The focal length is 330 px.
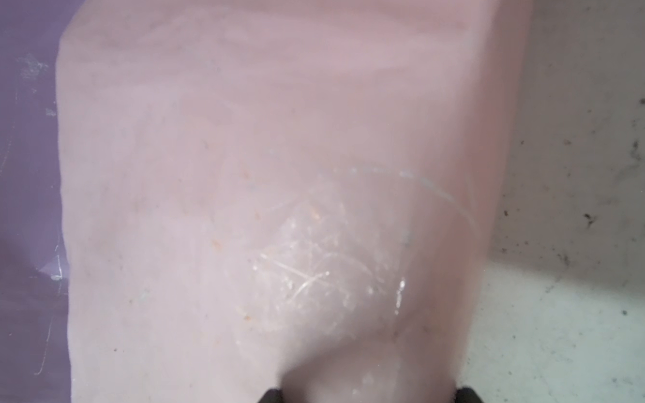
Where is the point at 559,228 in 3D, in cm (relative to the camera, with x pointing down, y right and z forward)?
(1.0, 9.2, 11.3)

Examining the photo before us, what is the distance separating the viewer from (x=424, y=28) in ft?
0.200

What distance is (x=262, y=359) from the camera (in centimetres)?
9.0

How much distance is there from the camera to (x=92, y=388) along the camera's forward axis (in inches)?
5.60

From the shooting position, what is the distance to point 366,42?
0.221 feet

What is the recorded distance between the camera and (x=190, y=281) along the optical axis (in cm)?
10.0

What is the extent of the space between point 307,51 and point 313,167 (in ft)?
0.078

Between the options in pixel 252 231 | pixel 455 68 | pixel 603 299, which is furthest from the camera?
pixel 603 299

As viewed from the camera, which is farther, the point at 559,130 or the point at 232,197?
the point at 559,130

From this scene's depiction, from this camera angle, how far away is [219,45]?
8.5 centimetres

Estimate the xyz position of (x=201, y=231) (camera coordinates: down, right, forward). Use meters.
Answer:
(0.008, -0.032, 0.094)

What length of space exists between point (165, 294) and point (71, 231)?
0.053 meters

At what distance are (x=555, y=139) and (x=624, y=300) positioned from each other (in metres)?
0.062

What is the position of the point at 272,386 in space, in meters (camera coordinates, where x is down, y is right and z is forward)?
(0.048, -0.013, 0.089)

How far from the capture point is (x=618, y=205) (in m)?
0.103

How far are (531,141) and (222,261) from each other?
4.54 inches

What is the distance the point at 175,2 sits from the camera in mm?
98

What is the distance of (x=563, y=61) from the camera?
4.26 inches

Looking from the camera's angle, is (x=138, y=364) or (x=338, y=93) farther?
(x=138, y=364)

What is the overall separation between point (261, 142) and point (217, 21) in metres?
0.033

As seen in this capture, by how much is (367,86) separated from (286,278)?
1.78 inches

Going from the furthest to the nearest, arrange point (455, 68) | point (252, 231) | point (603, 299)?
point (603, 299) → point (252, 231) → point (455, 68)
